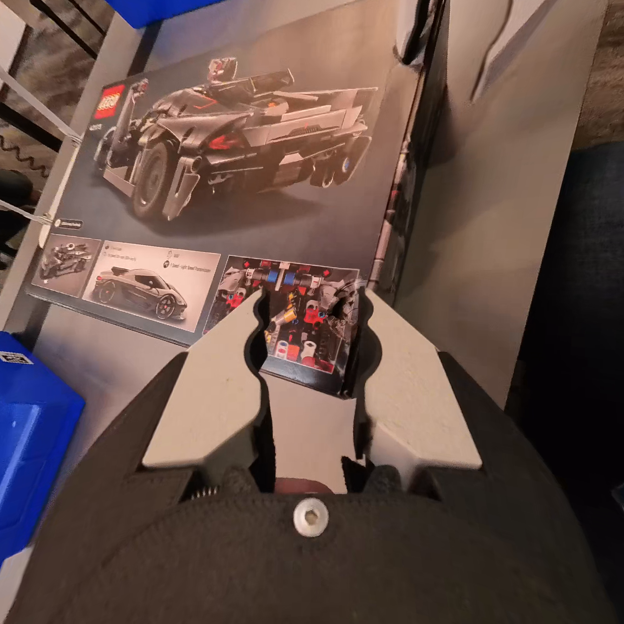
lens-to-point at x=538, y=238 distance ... 0.186 meters
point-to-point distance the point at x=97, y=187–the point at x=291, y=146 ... 0.236 meters
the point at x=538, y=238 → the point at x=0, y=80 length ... 5.133 meters
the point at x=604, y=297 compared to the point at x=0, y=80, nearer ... The point at x=604, y=297
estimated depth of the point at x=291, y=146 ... 0.202 meters
